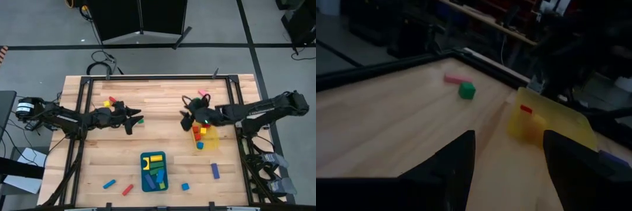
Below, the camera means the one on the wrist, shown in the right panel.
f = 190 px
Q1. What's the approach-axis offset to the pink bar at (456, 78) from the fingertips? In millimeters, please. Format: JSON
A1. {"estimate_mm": 408}

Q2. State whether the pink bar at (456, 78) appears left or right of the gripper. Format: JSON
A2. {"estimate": "left"}

